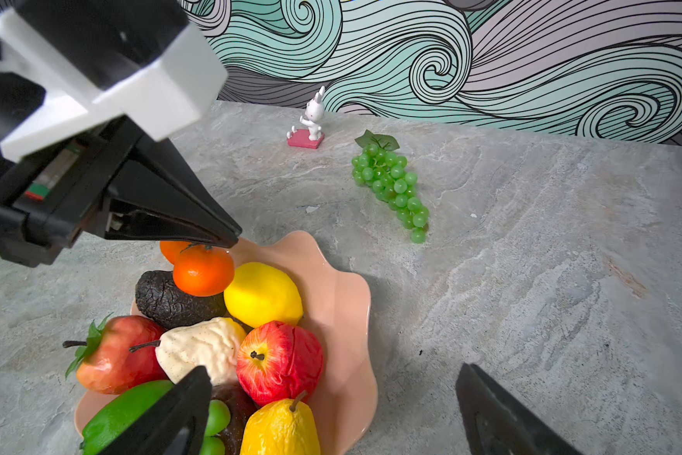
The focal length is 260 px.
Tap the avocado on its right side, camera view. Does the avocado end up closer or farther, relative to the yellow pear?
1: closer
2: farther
2
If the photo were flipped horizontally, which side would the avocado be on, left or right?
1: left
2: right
2
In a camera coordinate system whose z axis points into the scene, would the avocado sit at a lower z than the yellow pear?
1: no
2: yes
1
